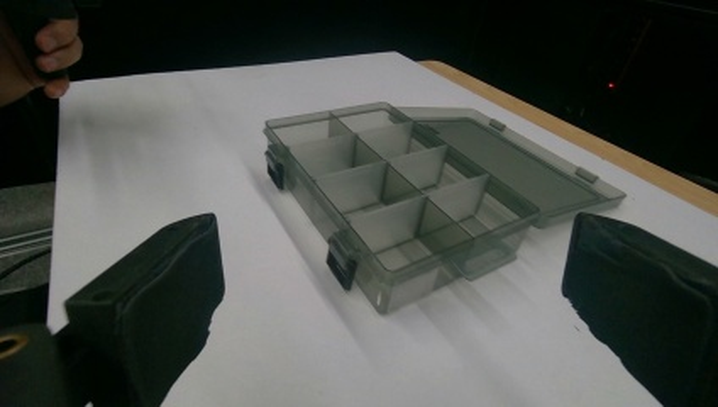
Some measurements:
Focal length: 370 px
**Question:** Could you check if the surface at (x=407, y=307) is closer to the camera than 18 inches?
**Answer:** Yes

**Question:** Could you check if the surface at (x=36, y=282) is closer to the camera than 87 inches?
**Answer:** Yes

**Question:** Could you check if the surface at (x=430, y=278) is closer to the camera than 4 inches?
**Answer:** No

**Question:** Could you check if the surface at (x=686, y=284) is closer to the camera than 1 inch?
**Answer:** No

